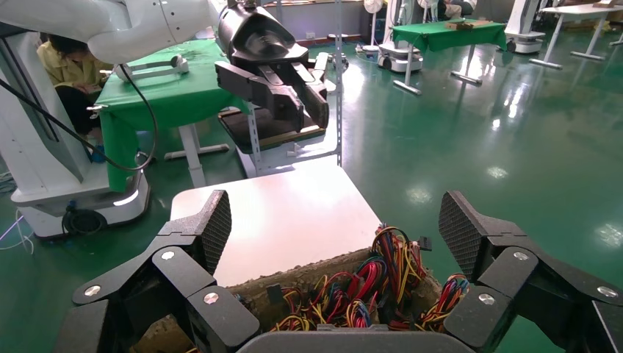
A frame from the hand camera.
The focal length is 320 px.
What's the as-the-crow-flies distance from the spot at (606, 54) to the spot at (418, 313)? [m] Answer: They're about 5.23 m apart.
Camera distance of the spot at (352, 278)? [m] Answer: Estimated at 0.43 m.
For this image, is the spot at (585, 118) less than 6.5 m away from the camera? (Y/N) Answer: Y
